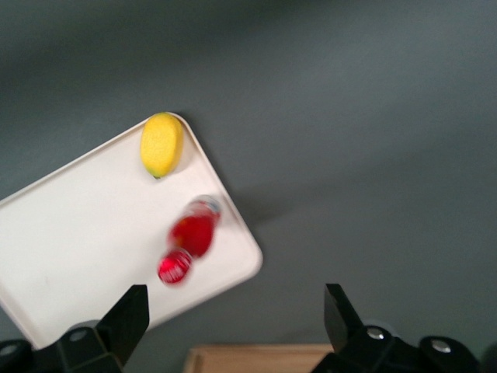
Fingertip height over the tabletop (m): 0.278
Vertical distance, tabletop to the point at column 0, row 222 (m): 0.000
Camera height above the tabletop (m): 0.420
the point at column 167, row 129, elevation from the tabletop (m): 0.048
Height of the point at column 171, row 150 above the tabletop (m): 0.049
